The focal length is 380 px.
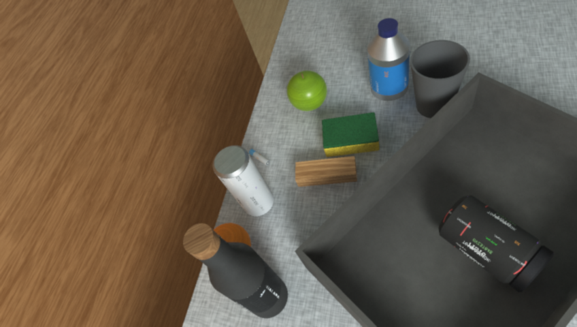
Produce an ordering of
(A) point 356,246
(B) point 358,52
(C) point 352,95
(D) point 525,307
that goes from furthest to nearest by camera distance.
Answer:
(B) point 358,52
(C) point 352,95
(A) point 356,246
(D) point 525,307

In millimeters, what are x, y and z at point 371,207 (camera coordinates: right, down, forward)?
(125, 66, 570)

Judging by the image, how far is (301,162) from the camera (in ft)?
2.036

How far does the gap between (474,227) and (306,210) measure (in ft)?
0.792

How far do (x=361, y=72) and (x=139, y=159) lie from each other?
1.701 ft

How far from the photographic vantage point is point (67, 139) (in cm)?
67.4

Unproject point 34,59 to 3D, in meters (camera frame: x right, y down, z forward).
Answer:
(-0.406, -0.166, 0.607)

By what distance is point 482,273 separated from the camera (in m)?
0.490

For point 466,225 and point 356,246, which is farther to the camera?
point 356,246

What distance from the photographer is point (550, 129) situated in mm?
530

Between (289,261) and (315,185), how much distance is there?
13.0 centimetres

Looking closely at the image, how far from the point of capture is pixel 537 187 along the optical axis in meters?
0.530

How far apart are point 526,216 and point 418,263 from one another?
6.26 inches

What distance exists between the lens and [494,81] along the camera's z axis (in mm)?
553

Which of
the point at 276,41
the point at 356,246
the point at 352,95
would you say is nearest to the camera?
the point at 356,246

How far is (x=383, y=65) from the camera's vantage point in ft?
1.983

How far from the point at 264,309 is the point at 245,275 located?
4.15 inches

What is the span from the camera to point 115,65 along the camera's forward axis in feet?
2.526

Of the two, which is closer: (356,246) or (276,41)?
(356,246)

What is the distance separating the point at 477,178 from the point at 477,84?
14.2 centimetres

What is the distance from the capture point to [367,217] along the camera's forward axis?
56.6 centimetres

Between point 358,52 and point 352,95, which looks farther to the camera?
point 358,52

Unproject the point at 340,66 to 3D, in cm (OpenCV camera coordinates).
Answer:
(10.2, -19.0, 74.6)
